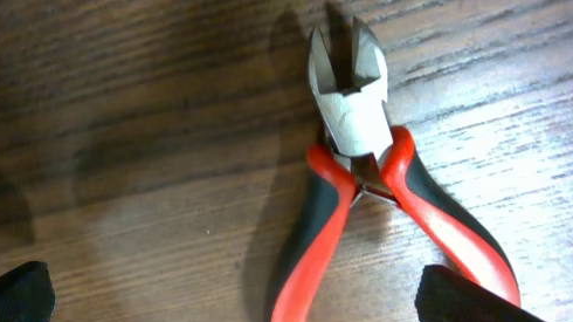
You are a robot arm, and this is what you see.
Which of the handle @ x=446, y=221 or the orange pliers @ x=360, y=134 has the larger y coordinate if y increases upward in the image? the orange pliers
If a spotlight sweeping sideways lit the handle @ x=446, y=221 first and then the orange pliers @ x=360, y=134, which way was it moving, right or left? left
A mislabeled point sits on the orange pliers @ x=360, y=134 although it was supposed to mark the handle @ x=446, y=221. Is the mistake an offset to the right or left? left
